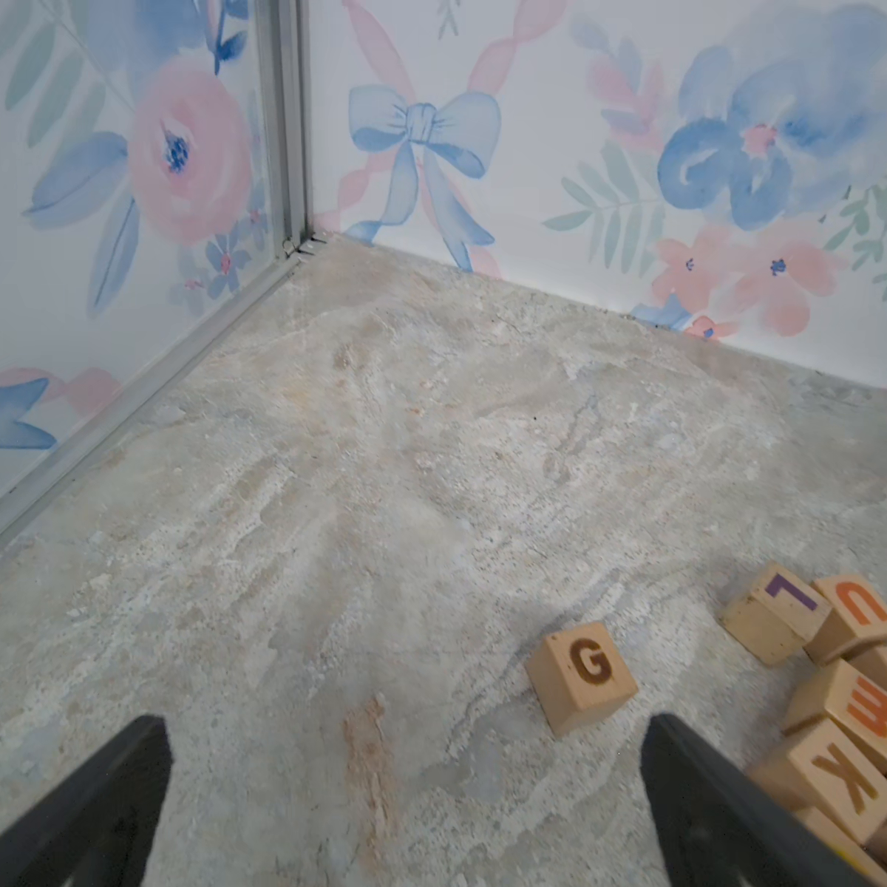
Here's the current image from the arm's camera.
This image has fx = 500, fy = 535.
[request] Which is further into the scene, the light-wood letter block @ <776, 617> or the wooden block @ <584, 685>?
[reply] The light-wood letter block is more distant.
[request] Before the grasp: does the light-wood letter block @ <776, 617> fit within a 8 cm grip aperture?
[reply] yes
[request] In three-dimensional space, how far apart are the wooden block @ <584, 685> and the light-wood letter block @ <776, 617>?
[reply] About 4.2 in, straight-line.
